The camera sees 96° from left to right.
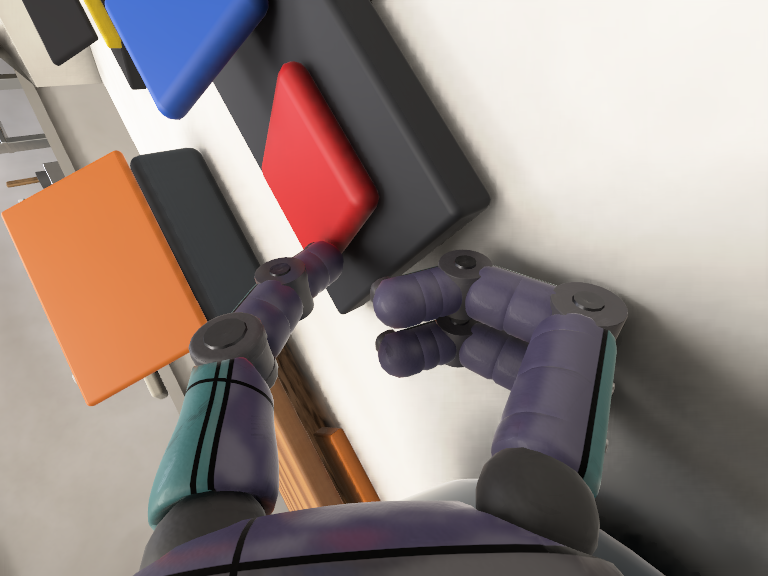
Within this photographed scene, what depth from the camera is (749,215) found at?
0.143 feet

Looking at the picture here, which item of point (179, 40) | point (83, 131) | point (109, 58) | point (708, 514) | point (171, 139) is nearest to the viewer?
point (708, 514)

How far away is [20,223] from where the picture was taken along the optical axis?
0.204 metres

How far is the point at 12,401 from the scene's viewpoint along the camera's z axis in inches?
68.39

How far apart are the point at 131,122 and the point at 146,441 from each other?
2.037 metres

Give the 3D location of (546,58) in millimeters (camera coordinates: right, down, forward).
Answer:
(26, -36, 54)

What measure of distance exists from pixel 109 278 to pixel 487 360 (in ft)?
0.724

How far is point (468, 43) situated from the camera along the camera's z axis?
0.208 feet

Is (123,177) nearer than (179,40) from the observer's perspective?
No

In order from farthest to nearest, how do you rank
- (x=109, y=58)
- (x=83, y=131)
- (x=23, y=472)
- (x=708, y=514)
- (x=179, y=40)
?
(x=23, y=472) > (x=83, y=131) > (x=109, y=58) > (x=179, y=40) > (x=708, y=514)

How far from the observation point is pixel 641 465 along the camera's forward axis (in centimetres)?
6.9

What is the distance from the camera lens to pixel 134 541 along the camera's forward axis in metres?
1.751

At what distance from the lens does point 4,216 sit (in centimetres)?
20.5

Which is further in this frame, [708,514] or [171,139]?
[171,139]

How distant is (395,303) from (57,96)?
1685mm

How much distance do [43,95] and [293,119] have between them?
1646mm

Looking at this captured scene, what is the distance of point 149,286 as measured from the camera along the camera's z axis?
0.198 metres

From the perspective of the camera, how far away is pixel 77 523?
169.0 cm

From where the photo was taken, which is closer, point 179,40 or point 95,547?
point 179,40

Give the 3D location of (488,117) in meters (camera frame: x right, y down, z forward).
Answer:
(0.020, -0.032, 0.066)

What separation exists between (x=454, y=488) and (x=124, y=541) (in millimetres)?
2443

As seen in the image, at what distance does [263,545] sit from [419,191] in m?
0.061

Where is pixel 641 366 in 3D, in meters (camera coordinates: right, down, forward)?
(0.046, 0.014, 0.061)
